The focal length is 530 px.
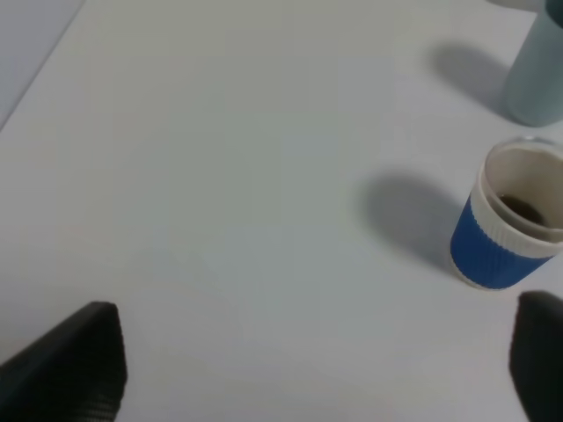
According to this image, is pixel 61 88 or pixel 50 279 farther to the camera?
pixel 61 88

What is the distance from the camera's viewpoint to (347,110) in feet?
1.558

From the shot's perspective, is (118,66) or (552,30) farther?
(118,66)

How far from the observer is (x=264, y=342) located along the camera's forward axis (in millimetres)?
330

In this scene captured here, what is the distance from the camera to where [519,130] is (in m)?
0.466

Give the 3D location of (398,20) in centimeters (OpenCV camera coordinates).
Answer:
(12.5, -19.7, 56.8)

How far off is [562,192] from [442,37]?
28.0 centimetres

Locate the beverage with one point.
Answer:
(521, 208)

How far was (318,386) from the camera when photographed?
31.5cm

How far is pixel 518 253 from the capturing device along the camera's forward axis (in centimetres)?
30.7

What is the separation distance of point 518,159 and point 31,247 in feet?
1.056

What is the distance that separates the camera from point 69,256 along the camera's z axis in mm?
363

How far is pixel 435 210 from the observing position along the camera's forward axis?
407 millimetres

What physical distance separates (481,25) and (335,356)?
41.0cm

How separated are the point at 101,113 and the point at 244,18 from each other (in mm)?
193

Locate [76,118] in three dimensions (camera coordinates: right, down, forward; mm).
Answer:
(-170, -75, 450)

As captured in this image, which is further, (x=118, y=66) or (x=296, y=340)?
(x=118, y=66)

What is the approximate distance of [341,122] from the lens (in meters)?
0.464
